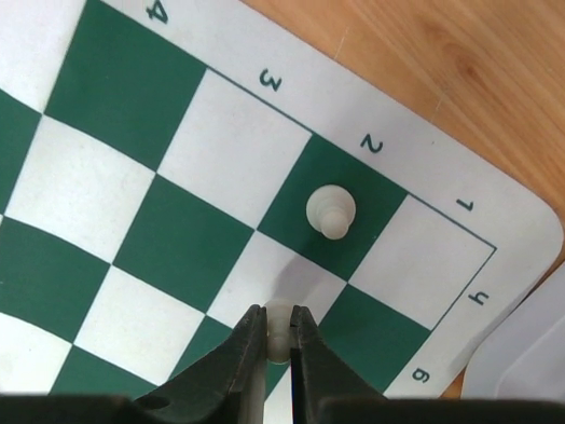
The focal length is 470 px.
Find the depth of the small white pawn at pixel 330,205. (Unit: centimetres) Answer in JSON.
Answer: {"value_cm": 14.5}
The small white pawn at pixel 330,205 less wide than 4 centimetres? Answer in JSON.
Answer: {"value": true}
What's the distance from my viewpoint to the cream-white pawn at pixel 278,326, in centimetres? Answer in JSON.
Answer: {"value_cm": 12.1}
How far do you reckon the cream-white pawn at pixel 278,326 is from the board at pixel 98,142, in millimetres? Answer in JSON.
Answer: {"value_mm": 83}
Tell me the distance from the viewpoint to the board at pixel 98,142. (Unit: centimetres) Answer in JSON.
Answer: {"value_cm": 14.6}
